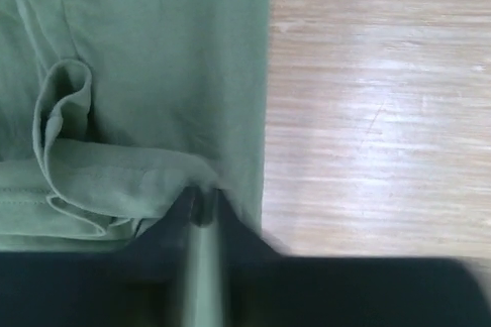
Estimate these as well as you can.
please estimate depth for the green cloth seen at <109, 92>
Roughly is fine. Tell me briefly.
The green cloth seen at <109, 92> is at a depth of 0.23 m.

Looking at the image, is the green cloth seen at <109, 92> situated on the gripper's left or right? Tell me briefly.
Relative to the end effector, the green cloth seen at <109, 92> falls on the left.

